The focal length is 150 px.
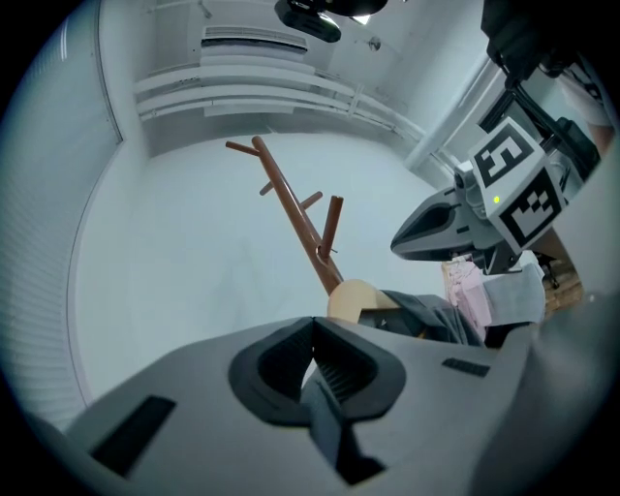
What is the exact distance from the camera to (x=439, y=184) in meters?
1.306
